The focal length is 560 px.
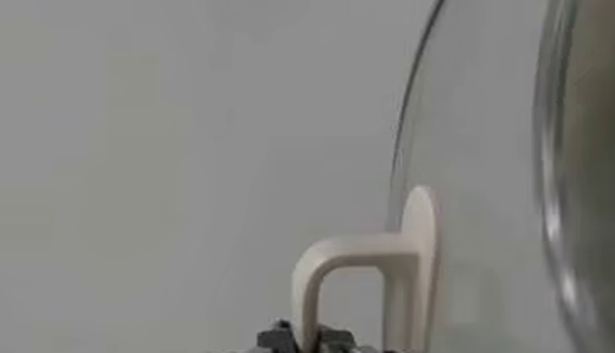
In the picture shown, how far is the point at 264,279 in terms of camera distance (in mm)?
573

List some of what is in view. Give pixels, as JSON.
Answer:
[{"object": "glass", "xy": [489, 193]}]

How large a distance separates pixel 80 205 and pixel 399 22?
36.8 centimetres

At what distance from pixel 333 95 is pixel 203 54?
0.133 metres

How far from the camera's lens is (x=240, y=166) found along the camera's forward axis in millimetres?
558

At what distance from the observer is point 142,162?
22.02 inches

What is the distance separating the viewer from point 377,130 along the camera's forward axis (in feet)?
1.809

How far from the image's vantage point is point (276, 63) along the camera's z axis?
544 mm

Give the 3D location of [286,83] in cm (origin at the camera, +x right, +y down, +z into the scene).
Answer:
(-2.1, -9.0, 54.7)

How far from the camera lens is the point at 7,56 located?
21.46 inches

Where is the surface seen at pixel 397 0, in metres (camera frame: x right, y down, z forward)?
(0.084, -0.164, 0.535)

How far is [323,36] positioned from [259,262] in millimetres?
234

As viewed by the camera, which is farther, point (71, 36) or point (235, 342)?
point (235, 342)

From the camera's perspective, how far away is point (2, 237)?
1.868 ft

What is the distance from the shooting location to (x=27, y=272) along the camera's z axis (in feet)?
1.885
